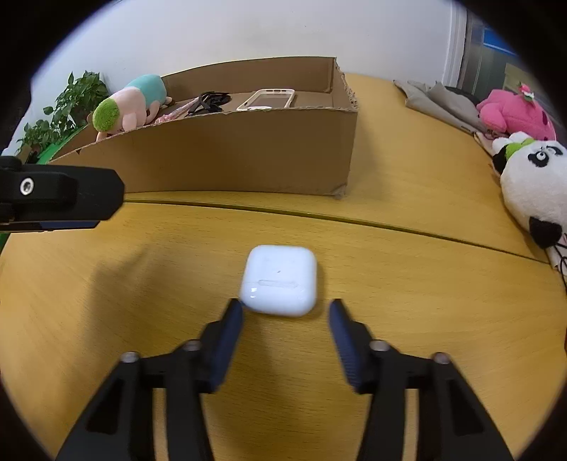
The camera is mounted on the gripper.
Give the depth of the surface at (377, 233) relative to the camera. (Unit: centimetres)

15.8 centimeters

Tell me which of the surface at (287, 223) and the surface at (330, 64) sits nearer to the lens.

the surface at (287, 223)

Could you check which is nearer to the camera, the surface at (324, 306) or the surface at (345, 247)?

the surface at (324, 306)

Let me know the depth of the surface at (342, 262). (Unit: centimetres)

14.4 centimeters

How far is the surface at (365, 221) from where the picture was taken, in centimetres?

16.4 centimeters

For the log: distance between the surface at (377, 233) and the surface at (324, 306), in centimetres?

7.3 centimeters

what is distance between the surface at (365, 221) and the surface at (287, 223)
(Unit: centimetres)

6.3 centimeters

